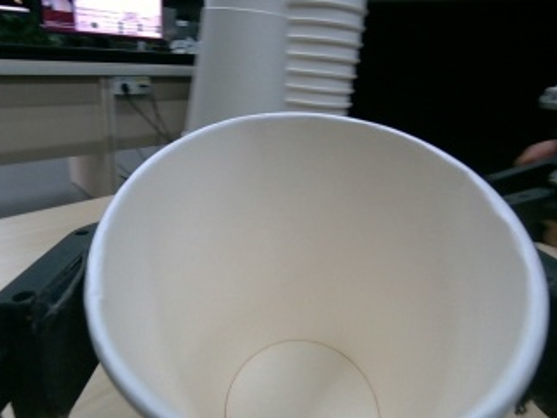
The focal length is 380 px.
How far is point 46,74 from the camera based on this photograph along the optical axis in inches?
51.87

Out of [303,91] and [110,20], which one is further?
[110,20]

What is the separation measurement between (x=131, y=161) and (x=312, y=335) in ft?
5.594

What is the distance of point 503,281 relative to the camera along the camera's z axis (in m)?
0.069

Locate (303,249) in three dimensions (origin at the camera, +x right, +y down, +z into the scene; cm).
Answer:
(0.8, 1.3, 12.0)

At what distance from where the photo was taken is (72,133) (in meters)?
1.474

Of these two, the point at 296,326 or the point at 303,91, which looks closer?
the point at 296,326

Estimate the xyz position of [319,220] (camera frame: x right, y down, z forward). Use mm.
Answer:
(12, 3, 114)

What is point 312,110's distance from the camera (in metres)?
0.344

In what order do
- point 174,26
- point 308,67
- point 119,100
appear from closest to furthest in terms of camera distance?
point 308,67 < point 119,100 < point 174,26

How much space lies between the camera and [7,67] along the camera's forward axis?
1.238m

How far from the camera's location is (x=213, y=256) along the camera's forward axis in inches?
4.30

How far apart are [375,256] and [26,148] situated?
5.340 ft

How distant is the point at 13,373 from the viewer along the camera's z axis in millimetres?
62

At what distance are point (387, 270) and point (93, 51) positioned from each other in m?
1.602

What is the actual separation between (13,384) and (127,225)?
0.113 feet

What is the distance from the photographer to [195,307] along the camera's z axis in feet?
0.358
